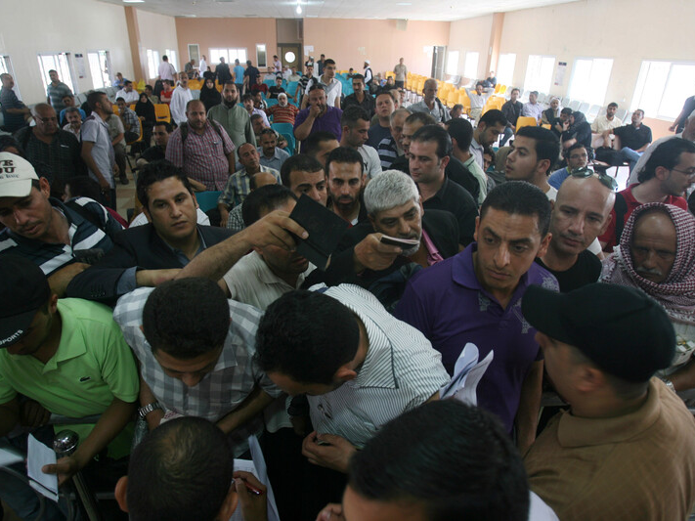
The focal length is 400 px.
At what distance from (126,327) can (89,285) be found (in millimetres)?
251

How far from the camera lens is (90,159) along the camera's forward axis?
4097 millimetres

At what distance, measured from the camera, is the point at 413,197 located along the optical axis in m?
1.82

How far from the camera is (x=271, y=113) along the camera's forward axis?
8284 mm

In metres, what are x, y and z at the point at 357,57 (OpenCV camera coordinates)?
(0.55, -12.19, 24.27)

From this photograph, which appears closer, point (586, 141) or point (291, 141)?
point (291, 141)

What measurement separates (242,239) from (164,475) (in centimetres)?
82

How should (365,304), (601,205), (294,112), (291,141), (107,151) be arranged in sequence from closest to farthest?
(365,304)
(601,205)
(107,151)
(291,141)
(294,112)

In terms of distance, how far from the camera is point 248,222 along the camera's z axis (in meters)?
2.09

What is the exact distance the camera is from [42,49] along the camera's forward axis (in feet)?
33.2

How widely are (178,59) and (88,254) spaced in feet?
84.1

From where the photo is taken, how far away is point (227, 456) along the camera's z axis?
101cm

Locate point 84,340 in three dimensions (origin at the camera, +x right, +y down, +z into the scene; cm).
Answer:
(-90, 27, 135)

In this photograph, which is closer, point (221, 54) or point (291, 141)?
point (291, 141)

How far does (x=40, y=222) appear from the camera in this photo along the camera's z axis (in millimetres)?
1697

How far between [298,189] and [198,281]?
55.4 inches

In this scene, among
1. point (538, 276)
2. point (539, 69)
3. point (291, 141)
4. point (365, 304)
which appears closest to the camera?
point (365, 304)

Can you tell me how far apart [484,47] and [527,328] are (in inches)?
853

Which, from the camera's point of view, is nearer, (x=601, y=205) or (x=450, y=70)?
(x=601, y=205)

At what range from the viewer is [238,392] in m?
1.45

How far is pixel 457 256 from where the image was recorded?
159cm

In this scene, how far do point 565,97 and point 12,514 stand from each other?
16.5 meters

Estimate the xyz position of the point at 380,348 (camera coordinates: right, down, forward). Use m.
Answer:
(0.10, 0.26, 1.19)
